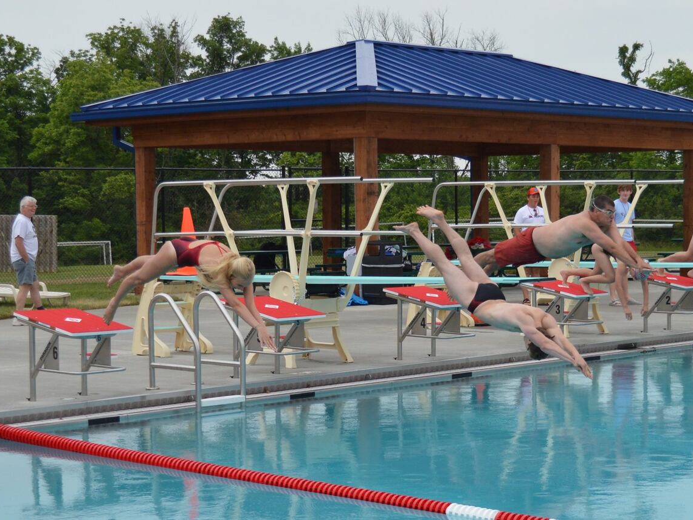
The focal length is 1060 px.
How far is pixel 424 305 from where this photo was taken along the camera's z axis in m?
10.7

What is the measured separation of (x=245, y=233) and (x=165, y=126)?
8.06 m

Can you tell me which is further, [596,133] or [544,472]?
[596,133]

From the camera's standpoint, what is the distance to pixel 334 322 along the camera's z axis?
10.8 meters

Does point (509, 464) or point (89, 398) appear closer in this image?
point (509, 464)

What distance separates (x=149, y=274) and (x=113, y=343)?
9.75 feet

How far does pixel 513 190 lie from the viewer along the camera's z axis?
34805 mm

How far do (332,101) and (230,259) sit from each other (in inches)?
271

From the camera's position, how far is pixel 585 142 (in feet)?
60.9

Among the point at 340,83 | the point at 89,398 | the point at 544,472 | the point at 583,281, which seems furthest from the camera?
the point at 340,83

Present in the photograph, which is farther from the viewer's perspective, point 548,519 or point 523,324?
point 523,324

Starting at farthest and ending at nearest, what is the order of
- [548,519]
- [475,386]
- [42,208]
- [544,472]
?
[42,208] > [475,386] > [544,472] > [548,519]

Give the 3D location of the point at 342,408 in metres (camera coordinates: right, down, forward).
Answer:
(-0.03, 1.28, 9.13)

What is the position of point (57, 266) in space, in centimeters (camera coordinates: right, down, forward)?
(-711, 15, 2585)

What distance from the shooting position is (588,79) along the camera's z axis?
21.6m

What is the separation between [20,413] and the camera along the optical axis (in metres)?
8.08

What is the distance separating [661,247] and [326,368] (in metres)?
24.6

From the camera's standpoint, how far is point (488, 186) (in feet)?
45.0

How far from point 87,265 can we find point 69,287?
7.41m

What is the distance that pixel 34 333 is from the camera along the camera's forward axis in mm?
8669

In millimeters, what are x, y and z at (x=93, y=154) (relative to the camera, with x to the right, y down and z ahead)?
(-8624, -3582, 35833)

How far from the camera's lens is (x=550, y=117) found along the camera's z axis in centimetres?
1773

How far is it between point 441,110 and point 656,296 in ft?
18.3
